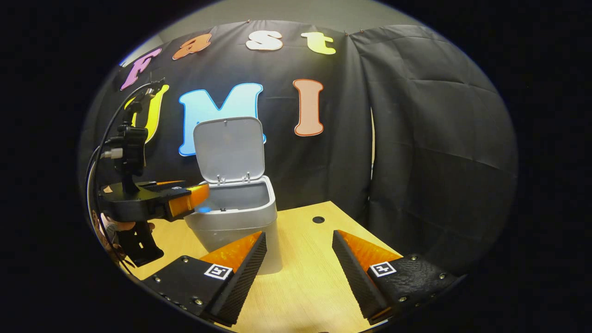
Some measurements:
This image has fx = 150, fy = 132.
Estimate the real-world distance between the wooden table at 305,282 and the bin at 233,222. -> About 30.3 cm.
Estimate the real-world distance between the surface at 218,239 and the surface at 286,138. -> About 52.2 cm.
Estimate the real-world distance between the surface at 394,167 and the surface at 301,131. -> About 49.8 cm.
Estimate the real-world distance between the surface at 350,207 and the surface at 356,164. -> About 31.2 cm.
